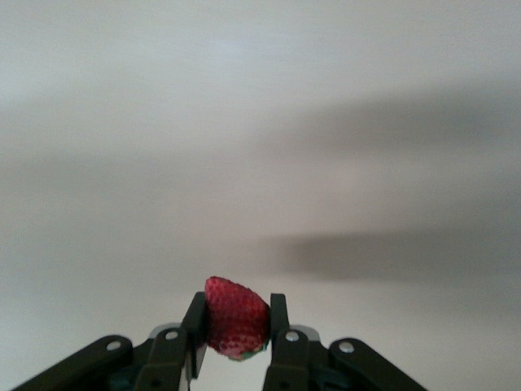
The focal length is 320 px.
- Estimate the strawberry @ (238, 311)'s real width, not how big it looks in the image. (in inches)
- ~1.1 inches
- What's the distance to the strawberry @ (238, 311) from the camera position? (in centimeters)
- ~13.8 centimeters
